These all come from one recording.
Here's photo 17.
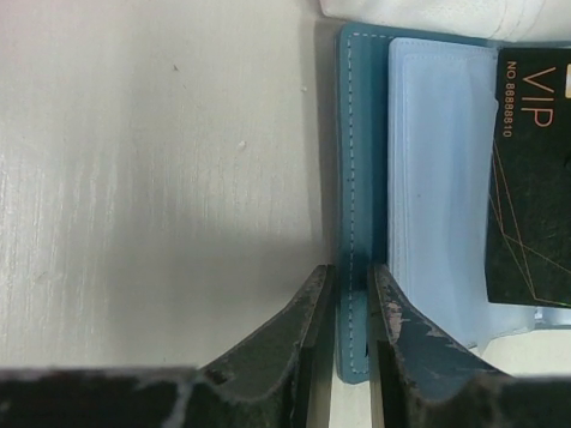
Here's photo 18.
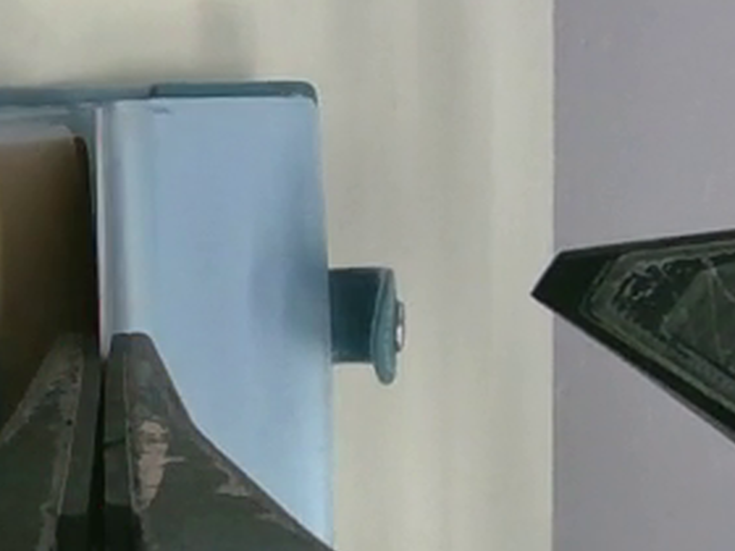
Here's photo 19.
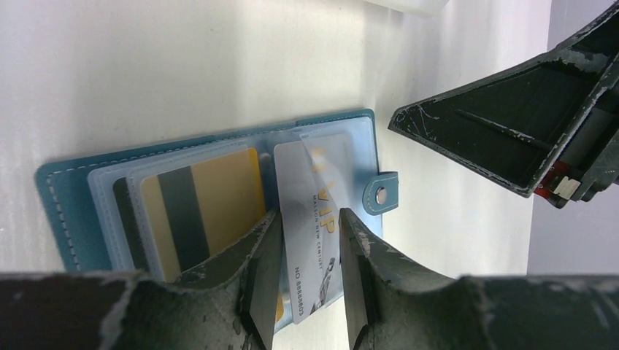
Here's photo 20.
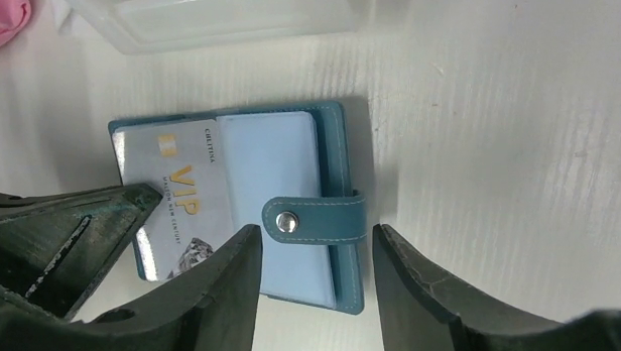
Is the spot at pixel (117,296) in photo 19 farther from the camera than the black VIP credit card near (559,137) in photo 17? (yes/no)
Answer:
No.
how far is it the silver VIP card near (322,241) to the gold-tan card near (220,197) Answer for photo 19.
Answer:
Around 6.6 cm.
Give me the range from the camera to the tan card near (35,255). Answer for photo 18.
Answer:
Around 14.8 cm.
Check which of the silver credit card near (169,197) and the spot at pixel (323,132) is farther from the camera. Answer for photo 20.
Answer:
The silver credit card near (169,197).
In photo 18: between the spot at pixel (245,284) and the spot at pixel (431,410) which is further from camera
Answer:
The spot at pixel (431,410).
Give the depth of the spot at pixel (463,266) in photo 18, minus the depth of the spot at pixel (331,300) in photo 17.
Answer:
31.0 cm.
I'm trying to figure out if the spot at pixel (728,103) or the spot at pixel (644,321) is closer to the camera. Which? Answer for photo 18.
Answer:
The spot at pixel (644,321).
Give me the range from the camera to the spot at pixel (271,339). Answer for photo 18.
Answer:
Around 21.7 cm.
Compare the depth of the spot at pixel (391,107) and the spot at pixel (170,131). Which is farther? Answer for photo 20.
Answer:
The spot at pixel (170,131).
